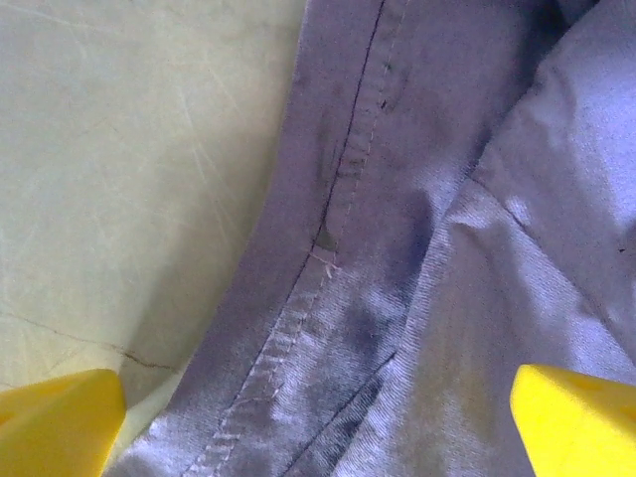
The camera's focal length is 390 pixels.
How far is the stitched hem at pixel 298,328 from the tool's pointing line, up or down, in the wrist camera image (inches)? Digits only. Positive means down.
-0.4
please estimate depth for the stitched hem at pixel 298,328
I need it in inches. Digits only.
3.8
